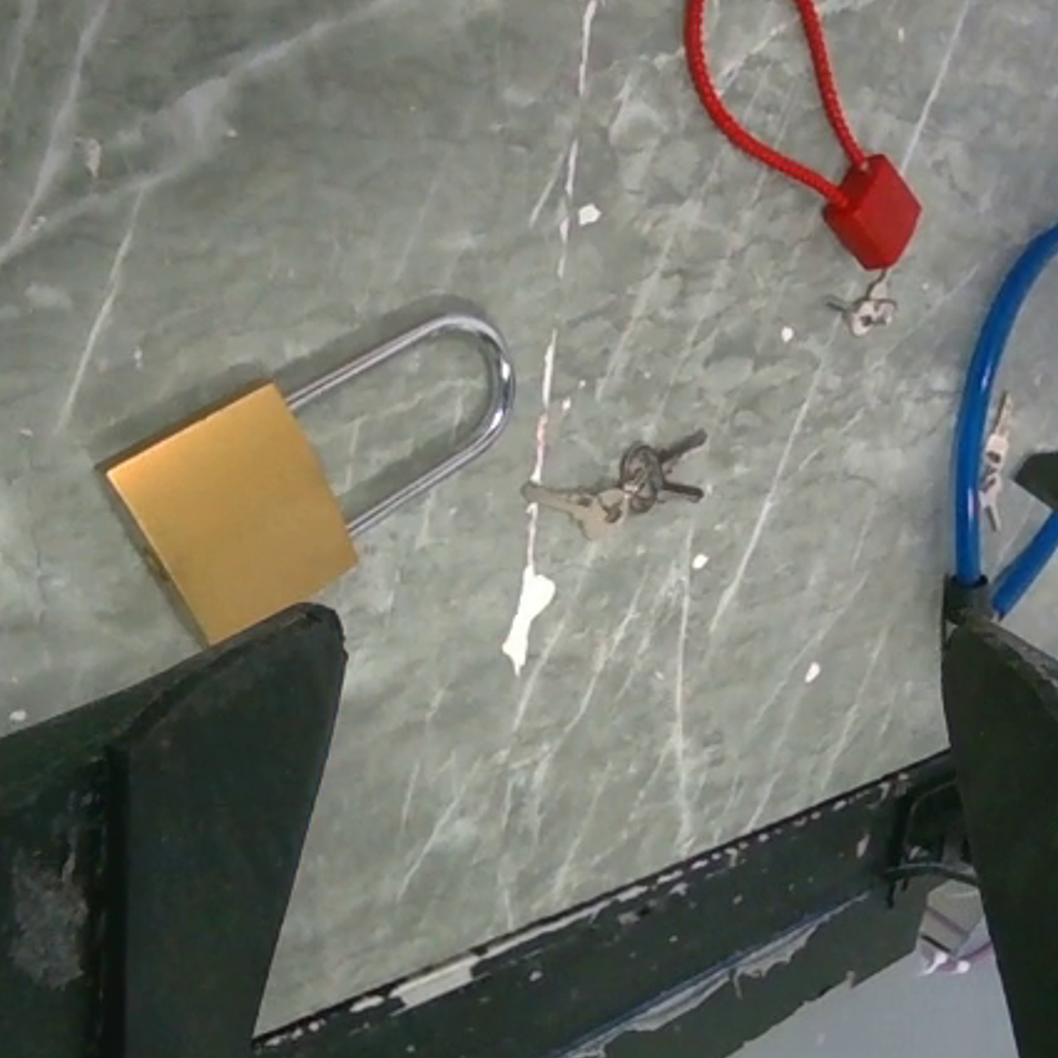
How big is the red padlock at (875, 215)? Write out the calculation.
Real span ~ 3.7 cm
Edges: (846, 175), (902, 252)
Apparent span = sqrt((902 - 846)**2 + (252 - 175)**2) = 95 px
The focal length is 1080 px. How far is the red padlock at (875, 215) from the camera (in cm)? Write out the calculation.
Depth = focal length * real span / apparent span = 1080 * 3.7 / 95 = 42.1 cm
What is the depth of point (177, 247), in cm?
25.4
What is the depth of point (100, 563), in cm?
25.8
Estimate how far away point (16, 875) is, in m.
0.076
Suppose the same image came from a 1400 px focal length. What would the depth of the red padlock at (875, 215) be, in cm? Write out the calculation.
Depth = focal length * real span / apparent span = 1400 * 3.7 / 95 = 54.5 cm
